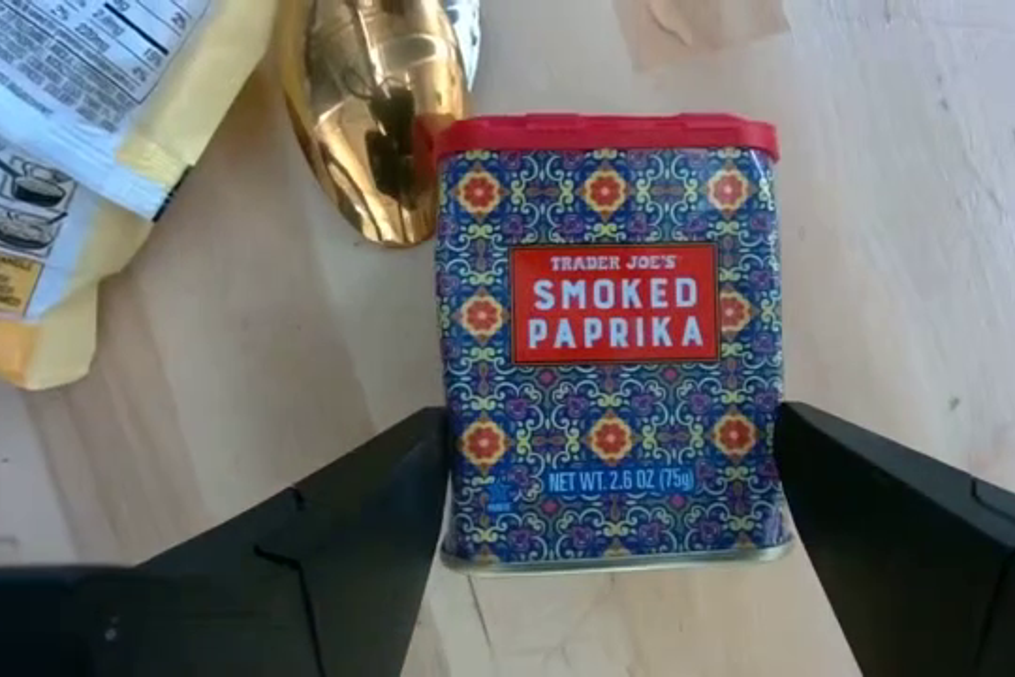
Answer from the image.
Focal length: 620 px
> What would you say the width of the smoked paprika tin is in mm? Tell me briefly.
I'd say 55 mm.
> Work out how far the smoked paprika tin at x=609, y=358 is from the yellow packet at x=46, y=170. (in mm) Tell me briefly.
~108 mm
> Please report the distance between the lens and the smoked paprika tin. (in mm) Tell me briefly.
Its depth is about 99 mm.
